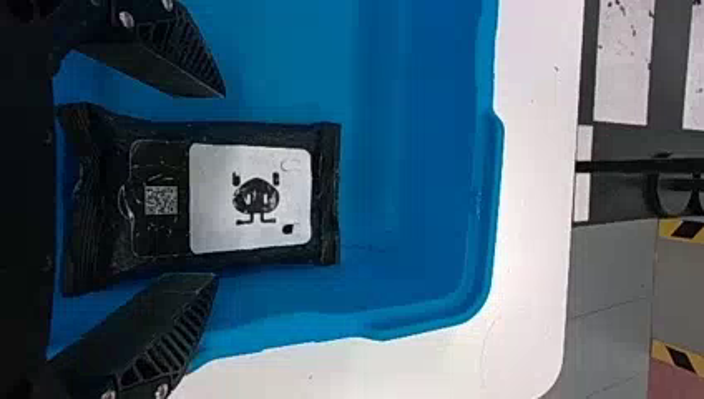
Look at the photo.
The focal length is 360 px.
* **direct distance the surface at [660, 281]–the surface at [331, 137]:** 226 cm
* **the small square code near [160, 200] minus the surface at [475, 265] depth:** -4 cm
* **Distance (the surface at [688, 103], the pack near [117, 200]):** 253 cm
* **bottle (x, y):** not in the image
